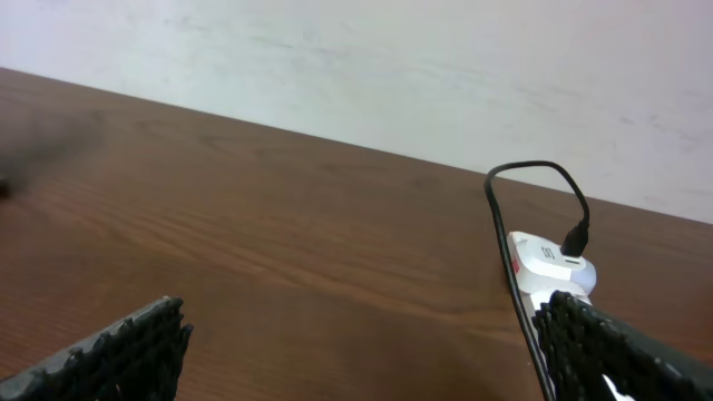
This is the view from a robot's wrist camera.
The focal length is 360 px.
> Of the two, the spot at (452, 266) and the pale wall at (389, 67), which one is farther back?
The pale wall at (389, 67) is further away.
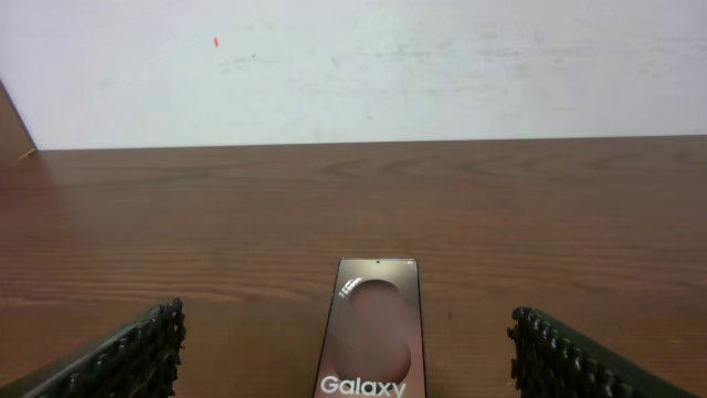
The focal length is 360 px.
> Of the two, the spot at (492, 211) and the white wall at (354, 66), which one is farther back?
The white wall at (354, 66) is further away.
